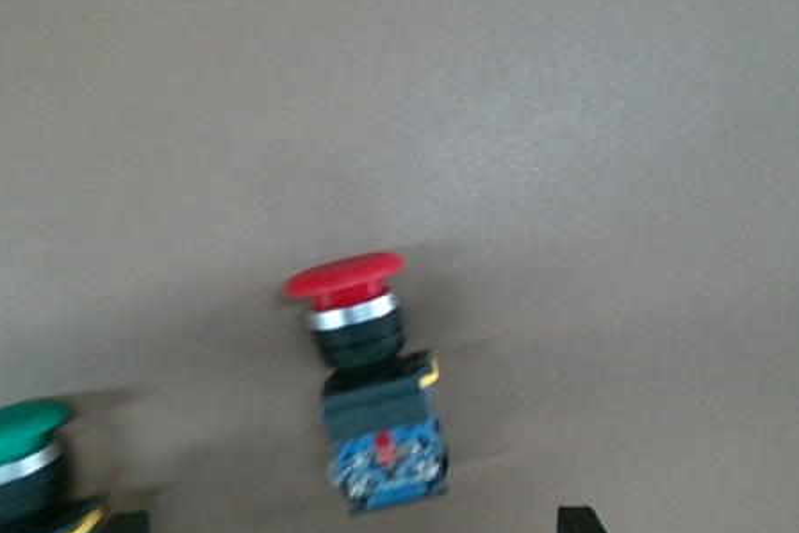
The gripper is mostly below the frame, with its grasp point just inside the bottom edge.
Is 4 centimetres more than the distance from the fingertips to the red cap at (343, 284)?
Options: No | Yes
No
Lateral shift needed to align the end effector with the green-capped button at (6, 435)?
Options: left 12 centimetres | right 12 centimetres
left 12 centimetres
Given the gripper's current pointing direction, how far ahead of the fingertips is the green-capped button at (6, 435)?
Options: 6 centimetres | 4 centimetres
6 centimetres
